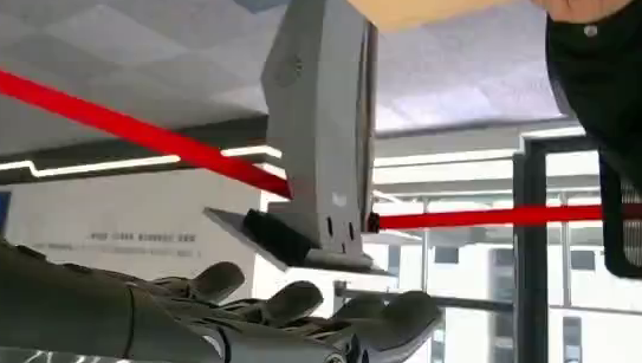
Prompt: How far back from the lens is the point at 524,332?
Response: 319 centimetres from the camera.

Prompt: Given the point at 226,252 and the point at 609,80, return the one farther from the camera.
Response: The point at 226,252 lies farther out.

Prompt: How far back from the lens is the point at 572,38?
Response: Approximately 57 centimetres.

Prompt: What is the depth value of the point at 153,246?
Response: Estimated at 375 centimetres.

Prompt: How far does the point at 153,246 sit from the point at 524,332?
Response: Estimated: 259 centimetres.

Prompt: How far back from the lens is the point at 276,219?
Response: It's roughly 130 centimetres from the lens.

